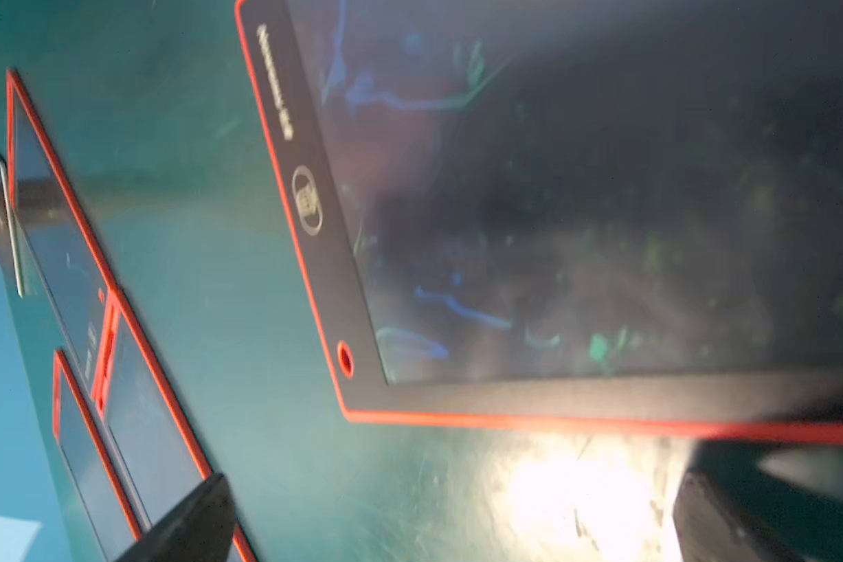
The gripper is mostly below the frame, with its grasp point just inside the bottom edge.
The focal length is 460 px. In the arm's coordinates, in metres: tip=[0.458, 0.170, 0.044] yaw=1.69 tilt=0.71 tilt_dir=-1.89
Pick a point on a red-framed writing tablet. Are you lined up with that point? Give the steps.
Red-framed writing tablet: at (639, 179)
Going straight down, the gripper lands at: (536, 443)
Gap right in the picture: about 0.021 m
Gap up in the picture: about 0.063 m
Picture right, in the arm's axes = (cos(yaw), sin(yaw)) = (cos(1.69), sin(1.69)) = (-0.119, 0.993)
Picture up, in the arm's axes = (-sin(yaw), cos(yaw)) = (-0.993, -0.119)
Move = gap right * picture right + gap up * picture up = 0.021 * (-0.119, 0.993) + 0.063 * (-0.993, -0.119) = (-0.065, 0.013) m
New position = tip + move = (0.458, 0.170) + (-0.065, 0.013) = (0.393, 0.183) m
Length of the move = sqrt((-0.065)^2 + 0.013^2) = 0.066 m
Lined up (within 0.02 m)? 0.066 >= 0.02, so no
